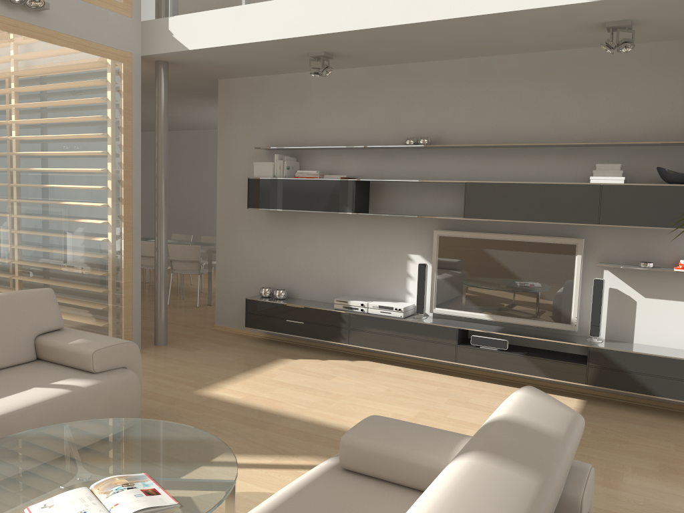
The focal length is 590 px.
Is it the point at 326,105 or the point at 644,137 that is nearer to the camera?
the point at 644,137

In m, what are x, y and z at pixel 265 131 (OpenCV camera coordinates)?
(-0.78, -1.28, 6.06)

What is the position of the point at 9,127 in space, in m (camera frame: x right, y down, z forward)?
(-2.43, -0.94, 4.33)

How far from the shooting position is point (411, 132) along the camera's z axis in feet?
17.4

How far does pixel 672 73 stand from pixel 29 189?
4845 mm

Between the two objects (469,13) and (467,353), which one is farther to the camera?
(467,353)

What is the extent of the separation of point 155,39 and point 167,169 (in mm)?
1168

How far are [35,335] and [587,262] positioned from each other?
157 inches

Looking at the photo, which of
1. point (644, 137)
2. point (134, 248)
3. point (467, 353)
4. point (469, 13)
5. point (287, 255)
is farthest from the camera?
point (287, 255)

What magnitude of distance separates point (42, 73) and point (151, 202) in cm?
784

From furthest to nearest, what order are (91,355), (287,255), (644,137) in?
1. (287,255)
2. (644,137)
3. (91,355)

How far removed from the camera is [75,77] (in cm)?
477

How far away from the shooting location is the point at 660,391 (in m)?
4.20

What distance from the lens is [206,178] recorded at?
11416 millimetres

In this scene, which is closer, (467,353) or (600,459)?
(600,459)

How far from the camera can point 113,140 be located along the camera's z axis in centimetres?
514

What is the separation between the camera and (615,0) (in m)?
3.48

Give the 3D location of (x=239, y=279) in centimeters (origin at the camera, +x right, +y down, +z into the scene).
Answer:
(-110, 25, 636)

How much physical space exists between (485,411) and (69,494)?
9.65ft

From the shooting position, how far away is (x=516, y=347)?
488cm

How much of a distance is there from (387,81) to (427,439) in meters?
3.85

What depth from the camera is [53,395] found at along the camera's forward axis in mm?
3088

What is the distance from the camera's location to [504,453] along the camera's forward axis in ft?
5.15
